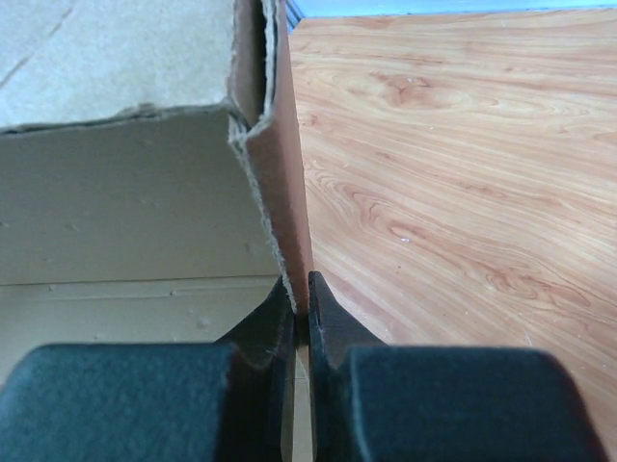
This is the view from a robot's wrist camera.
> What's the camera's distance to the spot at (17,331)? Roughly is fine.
Roughly 9 inches
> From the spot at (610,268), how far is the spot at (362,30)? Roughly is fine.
Roughly 23 inches
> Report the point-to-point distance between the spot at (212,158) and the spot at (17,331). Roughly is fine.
Roughly 8 inches
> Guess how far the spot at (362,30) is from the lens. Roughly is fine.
Roughly 28 inches
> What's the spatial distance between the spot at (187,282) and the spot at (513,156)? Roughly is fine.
Roughly 14 inches
